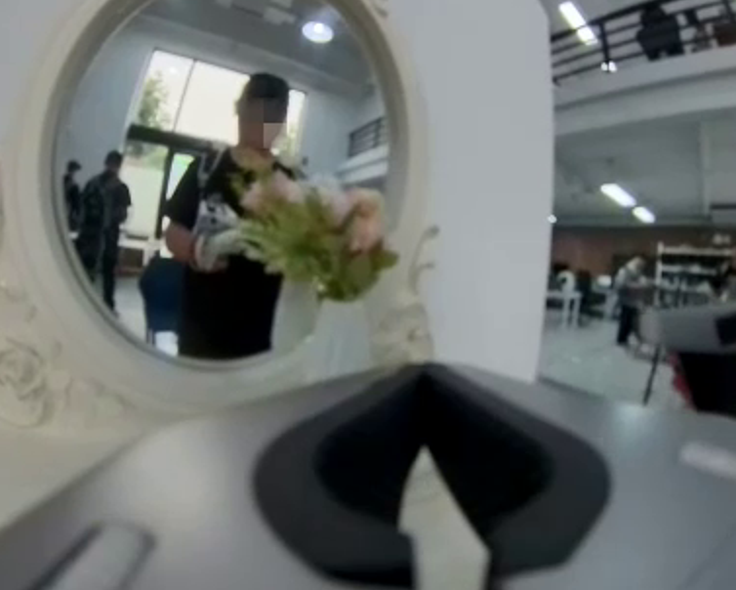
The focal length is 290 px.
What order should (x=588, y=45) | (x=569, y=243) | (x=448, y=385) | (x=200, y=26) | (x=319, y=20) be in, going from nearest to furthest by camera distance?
1. (x=448, y=385)
2. (x=200, y=26)
3. (x=319, y=20)
4. (x=588, y=45)
5. (x=569, y=243)

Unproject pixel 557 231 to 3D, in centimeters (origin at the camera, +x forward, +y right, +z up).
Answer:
(495.6, 372.6, 111.6)

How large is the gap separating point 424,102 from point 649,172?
14.445 ft

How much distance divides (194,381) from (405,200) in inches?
14.65

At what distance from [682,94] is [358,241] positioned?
285.9cm

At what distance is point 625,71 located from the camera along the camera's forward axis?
1.398 metres

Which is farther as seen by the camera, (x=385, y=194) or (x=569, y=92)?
(x=569, y=92)

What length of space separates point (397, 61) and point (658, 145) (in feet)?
11.477

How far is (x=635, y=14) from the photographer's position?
1338mm

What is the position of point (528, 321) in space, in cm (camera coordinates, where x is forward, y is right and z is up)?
(74.0, 42.9, -8.8)

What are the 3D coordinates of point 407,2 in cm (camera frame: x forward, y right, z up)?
(34.6, 4.9, 49.9)

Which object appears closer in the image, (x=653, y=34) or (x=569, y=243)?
(x=653, y=34)

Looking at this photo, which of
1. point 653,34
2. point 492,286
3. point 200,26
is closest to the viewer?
point 200,26

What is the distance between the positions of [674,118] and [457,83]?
257.1 cm

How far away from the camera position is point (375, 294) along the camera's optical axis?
0.428 meters

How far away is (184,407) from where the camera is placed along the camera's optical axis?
1.127 ft

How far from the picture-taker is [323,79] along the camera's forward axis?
1.159ft

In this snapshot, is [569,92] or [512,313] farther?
[569,92]

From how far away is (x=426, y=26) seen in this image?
0.378 m

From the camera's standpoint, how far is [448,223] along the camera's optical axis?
0.498 metres

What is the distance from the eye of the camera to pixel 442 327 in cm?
53.6

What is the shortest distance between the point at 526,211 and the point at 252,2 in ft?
2.366

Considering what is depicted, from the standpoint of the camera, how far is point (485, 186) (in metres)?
0.540
